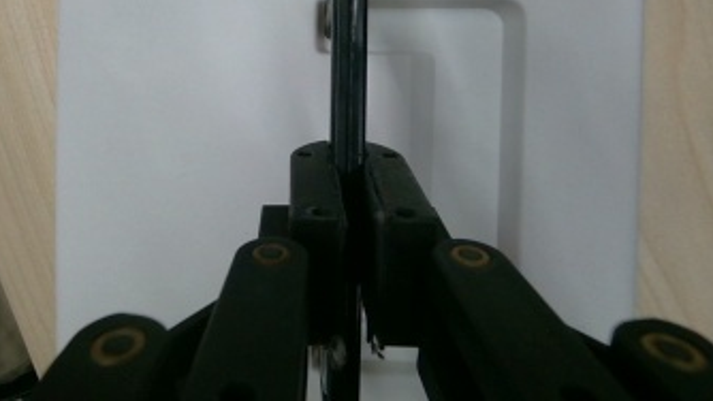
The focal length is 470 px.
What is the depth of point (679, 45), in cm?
15.6
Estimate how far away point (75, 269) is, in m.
0.176
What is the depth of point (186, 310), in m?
0.173
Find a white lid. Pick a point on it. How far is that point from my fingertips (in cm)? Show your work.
Where the fingertips would meet: pixel (332, 171), depth ≈ 11.2 cm
White lid: pixel (197, 50), depth ≈ 17.0 cm
Forward = object depth - fingertip depth = 17.0 - 11.2 = 5.8 cm
Right of the fingertips ≈ -4.5 cm
Down from the fingertips ≈ -4.1 cm
Straight-line distance = √(forward² + right² + down²) = √(5.8² + (-4.5)² + (-4.1)²) = 8.4 cm
